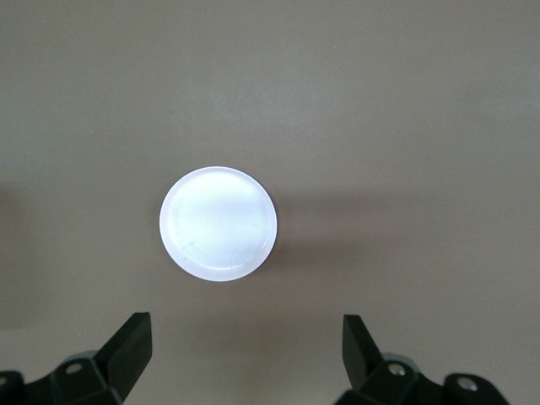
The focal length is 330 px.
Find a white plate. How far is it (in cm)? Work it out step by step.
Location: (218, 223)
Edges: (159, 224), (277, 224)
Size in pixels = 277 - 159 = 118 px
True size ≈ 18.6 cm
Depth = focal length · true size / size in pixels = 330 · 18.6 / 118 = 52.0 cm
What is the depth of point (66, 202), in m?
0.53
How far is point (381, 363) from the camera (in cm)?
11.1
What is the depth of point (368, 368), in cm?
11.4
